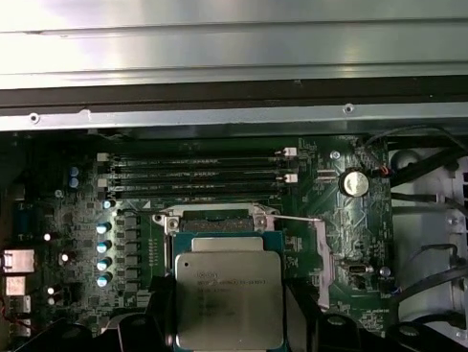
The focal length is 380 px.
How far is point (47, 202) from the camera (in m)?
0.31
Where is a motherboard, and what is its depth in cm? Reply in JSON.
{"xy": [124, 212], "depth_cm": 31.0}
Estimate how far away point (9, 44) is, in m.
0.35
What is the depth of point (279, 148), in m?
0.31
